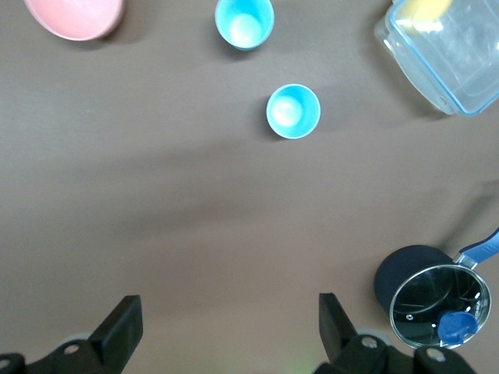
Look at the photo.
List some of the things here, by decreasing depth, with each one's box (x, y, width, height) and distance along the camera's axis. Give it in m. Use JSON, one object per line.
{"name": "light blue cup", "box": [267, 84, 53, 55], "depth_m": 0.505}
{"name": "light blue cup", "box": [215, 0, 59, 51], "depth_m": 0.477}
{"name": "blue plastic object", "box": [437, 312, 42, 32], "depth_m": 0.472}
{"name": "pink bowl", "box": [24, 0, 100, 41], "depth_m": 0.456}
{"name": "clear plastic container", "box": [375, 0, 124, 115], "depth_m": 0.428}

